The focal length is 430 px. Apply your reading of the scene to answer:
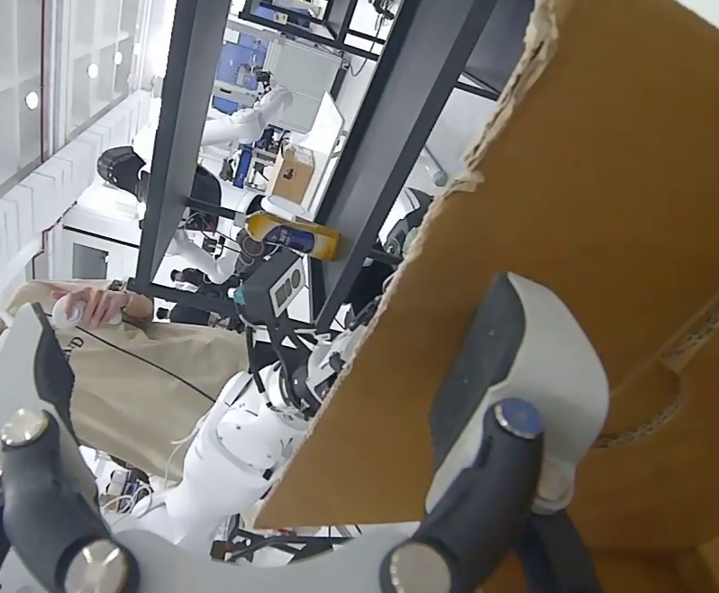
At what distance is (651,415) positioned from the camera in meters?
0.176

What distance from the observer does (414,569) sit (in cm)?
5.9

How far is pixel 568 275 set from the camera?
12.2 cm

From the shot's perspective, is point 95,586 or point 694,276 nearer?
point 95,586

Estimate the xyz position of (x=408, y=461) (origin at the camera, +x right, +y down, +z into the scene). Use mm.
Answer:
(15, 58, 160)

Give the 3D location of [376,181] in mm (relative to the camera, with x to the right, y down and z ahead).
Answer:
(22, -170, 684)

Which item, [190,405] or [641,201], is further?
[190,405]

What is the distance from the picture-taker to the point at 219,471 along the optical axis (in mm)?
492

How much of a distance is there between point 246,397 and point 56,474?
403 mm

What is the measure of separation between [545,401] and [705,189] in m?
0.073

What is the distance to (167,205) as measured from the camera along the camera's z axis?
2.073 ft

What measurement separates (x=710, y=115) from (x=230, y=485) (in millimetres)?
525

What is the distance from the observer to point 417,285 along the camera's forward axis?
0.115m

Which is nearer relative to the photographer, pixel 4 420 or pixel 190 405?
pixel 4 420

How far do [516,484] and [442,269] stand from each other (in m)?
0.054

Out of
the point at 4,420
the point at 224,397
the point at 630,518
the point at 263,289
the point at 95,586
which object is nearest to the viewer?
the point at 95,586

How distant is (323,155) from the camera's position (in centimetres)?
160.8

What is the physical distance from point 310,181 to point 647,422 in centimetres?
158.6

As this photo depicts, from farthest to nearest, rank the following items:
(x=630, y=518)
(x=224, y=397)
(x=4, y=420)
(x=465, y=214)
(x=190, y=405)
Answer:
1. (x=190, y=405)
2. (x=224, y=397)
3. (x=630, y=518)
4. (x=465, y=214)
5. (x=4, y=420)

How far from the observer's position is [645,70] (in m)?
0.096

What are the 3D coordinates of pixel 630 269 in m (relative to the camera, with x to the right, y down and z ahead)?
(0.070, -0.006, 0.124)

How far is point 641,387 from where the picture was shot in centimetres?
16.4

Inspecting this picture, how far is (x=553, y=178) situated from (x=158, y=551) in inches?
4.21
